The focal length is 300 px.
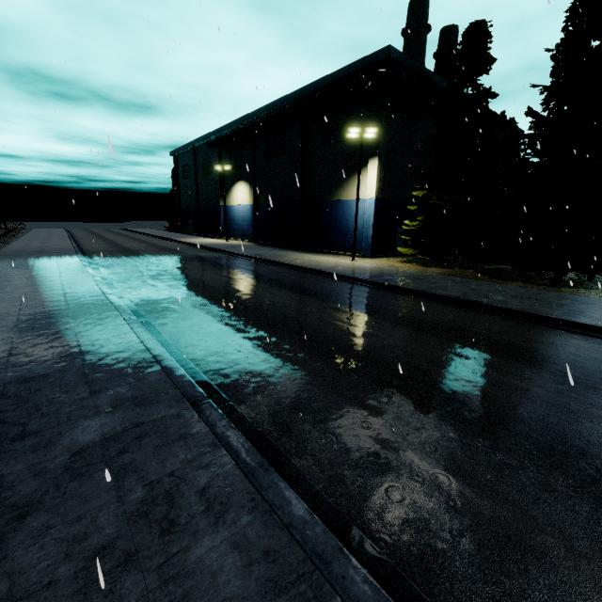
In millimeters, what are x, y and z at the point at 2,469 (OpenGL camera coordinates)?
(-3738, -2113, -3768)

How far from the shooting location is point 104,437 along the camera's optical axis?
4348 millimetres

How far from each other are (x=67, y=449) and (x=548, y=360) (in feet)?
33.7

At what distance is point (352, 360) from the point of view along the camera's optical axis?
7.51 metres

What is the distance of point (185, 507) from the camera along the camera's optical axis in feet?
10.9

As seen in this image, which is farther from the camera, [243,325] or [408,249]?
[408,249]

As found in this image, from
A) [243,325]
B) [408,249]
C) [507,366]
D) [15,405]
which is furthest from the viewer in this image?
[408,249]

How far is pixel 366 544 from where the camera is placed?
125 inches

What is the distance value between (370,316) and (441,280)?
26.1 ft

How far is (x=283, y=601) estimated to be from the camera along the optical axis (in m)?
2.53

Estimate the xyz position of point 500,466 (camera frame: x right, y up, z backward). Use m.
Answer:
(2.88, -2.38, -4.34)

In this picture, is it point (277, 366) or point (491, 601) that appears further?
point (277, 366)

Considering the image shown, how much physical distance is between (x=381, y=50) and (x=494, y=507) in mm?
29074

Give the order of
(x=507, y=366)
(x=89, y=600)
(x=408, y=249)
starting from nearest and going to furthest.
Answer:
(x=89, y=600), (x=507, y=366), (x=408, y=249)

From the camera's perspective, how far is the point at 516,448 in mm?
4691

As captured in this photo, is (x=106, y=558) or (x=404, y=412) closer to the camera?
(x=106, y=558)

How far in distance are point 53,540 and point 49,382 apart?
3746 mm

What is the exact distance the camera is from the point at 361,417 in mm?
5355

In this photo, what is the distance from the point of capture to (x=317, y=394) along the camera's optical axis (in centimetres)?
602

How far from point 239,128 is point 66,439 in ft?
137

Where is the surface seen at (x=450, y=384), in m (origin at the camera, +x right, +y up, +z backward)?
(3.23, -1.80, -6.52)

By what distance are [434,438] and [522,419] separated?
188 centimetres

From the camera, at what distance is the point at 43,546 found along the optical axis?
9.55 feet
